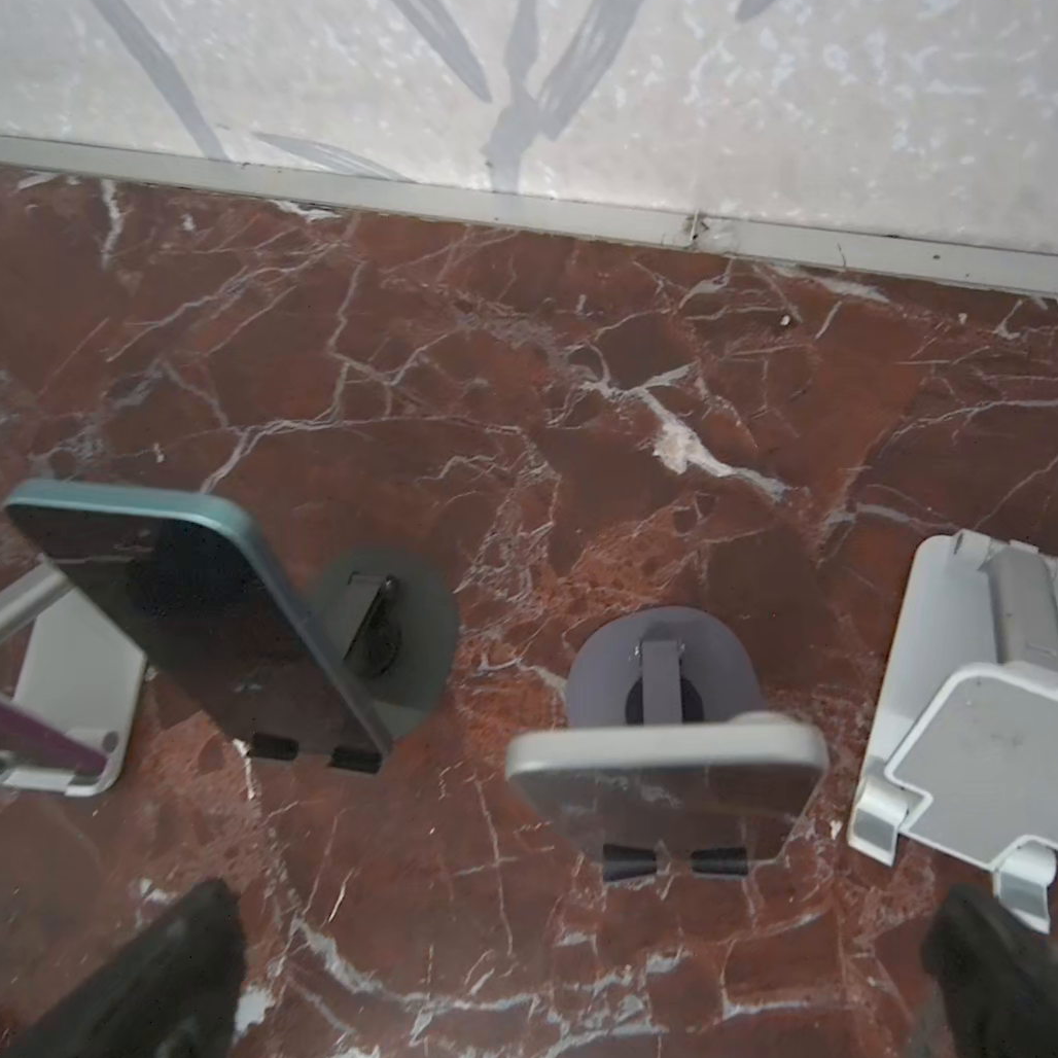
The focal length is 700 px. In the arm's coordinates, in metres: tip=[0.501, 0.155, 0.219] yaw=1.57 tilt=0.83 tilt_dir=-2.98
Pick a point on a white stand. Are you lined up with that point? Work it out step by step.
White stand: at (1011, 771)
Going straight down, the gripper lands at: (661, 830)
Error right in the image ≈ 0.112 m
Error up in the image ≈ 0.019 m
Image right, in the arm's axes = (cos(yaw), sin(yaw)) = (cos(1.57), sin(1.57)) = (0.001, 1.000)
Image up, in the arm's axes = (-sin(yaw), cos(yaw)) = (-1.000, 0.001)
Move = error right * image right + error up * image up = 0.112 * (0.001, 1.000) + 0.019 * (-1.000, 0.001) = (-0.019, 0.112) m
Goal = tip + move = (0.501, 0.155) + (-0.019, 0.112) = (0.482, 0.267) m
Distance to move = sqrt((-0.019)^2 + 0.112^2) = 0.114 m
Lined up (within 0.02 m)? 0.114 >= 0.02, so no
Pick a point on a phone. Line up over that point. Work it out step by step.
Phone: at (167, 556)
Going straight down, the gripper lands at: (661, 830)
Error right in the image ≈ -0.118 m
Error up in the image ≈ 0.071 m
Image right, in the arm's axes = (cos(yaw), sin(yaw)) = (cos(1.57), sin(1.57)) = (0.001, 1.000)
Image up, in the arm's axes = (-sin(yaw), cos(yaw)) = (-1.000, 0.001)
Move = error right * image right + error up * image up = -0.118 * (0.001, 1.000) + 0.071 * (-1.000, 0.001) = (-0.071, -0.118) m
Goal = tip + move = (0.501, 0.155) + (-0.071, -0.118) = (0.430, 0.037) m
Distance to move = sqrt((-0.071)^2 + (-0.118)^2) = 0.138 m
Lined up before the move (within 0.02 m)? 0.138 >= 0.02, so no
